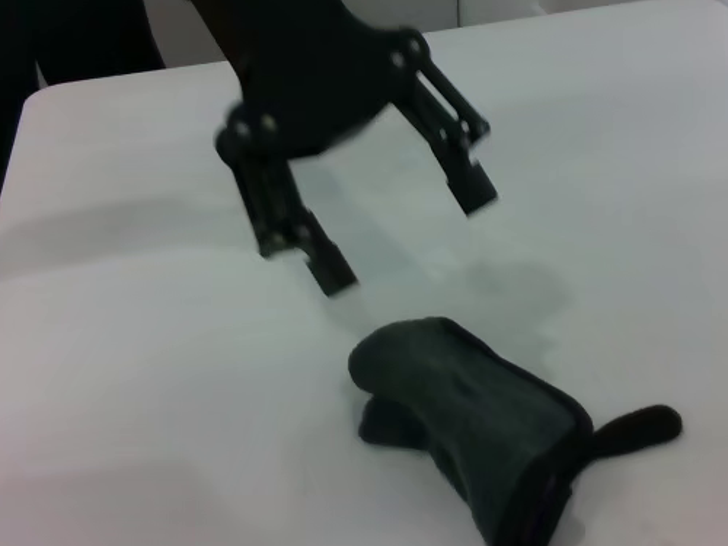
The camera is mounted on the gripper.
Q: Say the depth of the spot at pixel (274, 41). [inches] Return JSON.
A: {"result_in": 12.4}
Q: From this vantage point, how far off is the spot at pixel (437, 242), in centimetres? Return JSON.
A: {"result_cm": 50.5}
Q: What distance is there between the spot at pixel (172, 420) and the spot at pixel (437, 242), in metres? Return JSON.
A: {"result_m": 0.183}
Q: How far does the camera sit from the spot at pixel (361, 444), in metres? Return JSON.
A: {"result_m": 0.386}
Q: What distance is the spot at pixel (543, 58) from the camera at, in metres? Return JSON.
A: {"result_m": 0.686}
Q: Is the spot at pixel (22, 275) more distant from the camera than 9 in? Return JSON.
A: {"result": true}
